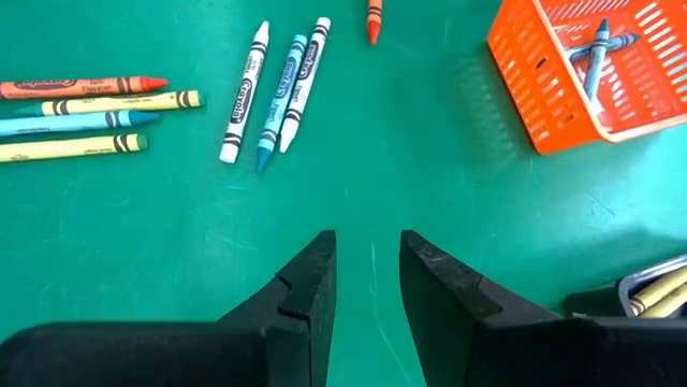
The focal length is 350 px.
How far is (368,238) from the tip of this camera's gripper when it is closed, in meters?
0.085

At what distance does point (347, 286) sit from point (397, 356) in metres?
0.044

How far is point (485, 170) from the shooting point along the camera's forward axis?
8.50 inches

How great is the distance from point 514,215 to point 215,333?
212mm

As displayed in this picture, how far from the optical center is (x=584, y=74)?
0.242 meters

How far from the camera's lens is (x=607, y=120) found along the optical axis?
0.772 feet

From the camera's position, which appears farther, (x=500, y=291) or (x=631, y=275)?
(x=631, y=275)

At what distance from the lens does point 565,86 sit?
0.585 ft

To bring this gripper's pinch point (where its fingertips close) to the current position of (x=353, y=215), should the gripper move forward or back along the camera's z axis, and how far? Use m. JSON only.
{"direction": "forward", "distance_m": 0.086}

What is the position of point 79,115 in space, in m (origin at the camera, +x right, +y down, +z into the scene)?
(-0.137, -0.040, 0.180)

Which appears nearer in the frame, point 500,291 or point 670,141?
point 500,291

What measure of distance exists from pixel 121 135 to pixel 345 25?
0.148 meters

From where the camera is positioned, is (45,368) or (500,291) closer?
(45,368)

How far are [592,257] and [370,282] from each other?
14.0cm

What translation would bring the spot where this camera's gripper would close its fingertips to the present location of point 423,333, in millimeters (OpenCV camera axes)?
(9, 16, -24)

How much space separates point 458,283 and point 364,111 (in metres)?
0.157

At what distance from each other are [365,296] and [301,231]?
48mm

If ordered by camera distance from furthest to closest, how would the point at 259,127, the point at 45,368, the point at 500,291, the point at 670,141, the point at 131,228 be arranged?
the point at 670,141
the point at 259,127
the point at 131,228
the point at 500,291
the point at 45,368

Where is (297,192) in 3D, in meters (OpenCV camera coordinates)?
(-0.025, 0.001, 0.194)

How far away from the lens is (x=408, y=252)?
9.3 centimetres

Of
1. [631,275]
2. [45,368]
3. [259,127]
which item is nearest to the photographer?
[45,368]

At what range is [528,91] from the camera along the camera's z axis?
0.693 ft

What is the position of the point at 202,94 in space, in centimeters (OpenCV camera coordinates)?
(-8.1, -5.6, 20.0)

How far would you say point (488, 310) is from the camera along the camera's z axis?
62 millimetres

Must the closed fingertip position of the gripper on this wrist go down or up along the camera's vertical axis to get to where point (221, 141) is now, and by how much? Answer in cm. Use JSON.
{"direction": "up", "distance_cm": 4.7}

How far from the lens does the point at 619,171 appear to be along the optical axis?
0.759 ft

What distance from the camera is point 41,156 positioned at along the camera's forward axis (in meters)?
0.173
